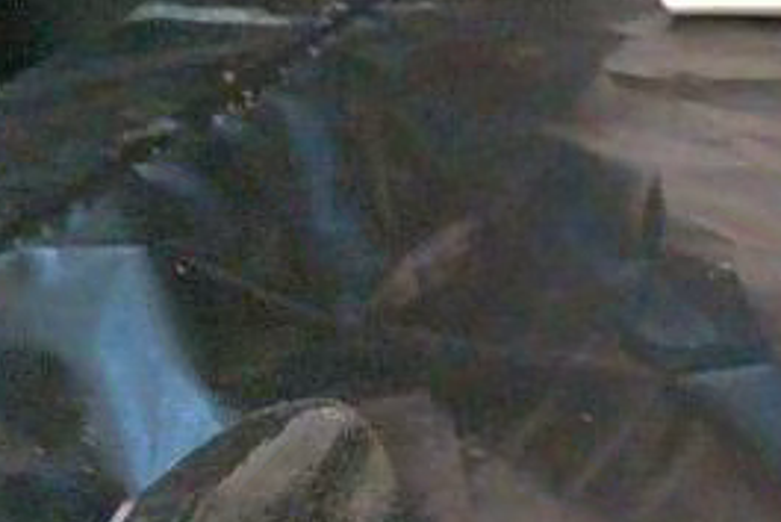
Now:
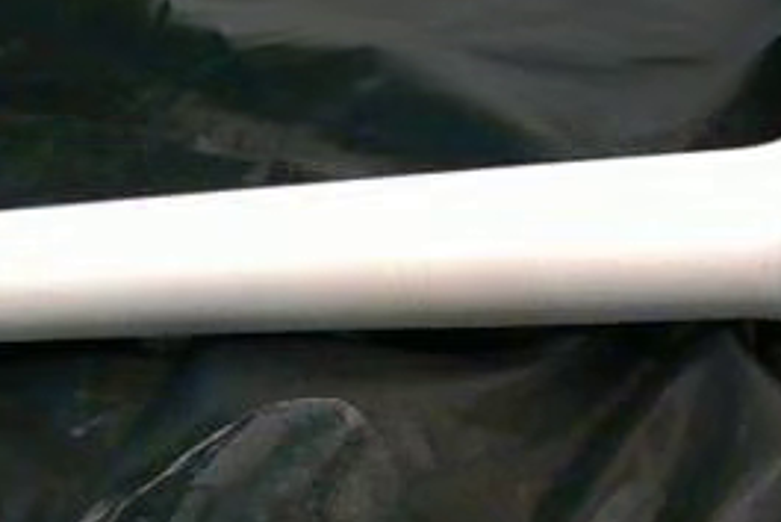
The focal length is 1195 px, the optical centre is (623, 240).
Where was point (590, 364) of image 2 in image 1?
out of view
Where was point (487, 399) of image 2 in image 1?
out of view
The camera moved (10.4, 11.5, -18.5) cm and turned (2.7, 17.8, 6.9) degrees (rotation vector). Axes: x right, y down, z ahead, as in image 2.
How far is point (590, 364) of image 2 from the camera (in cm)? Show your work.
Same point in image 1: out of view, so can't triangulate
Depth by eye ≈ 24.4 cm
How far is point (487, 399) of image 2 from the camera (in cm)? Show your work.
Same point in image 1: out of view, so can't triangulate
Depth by eye ≈ 23.9 cm
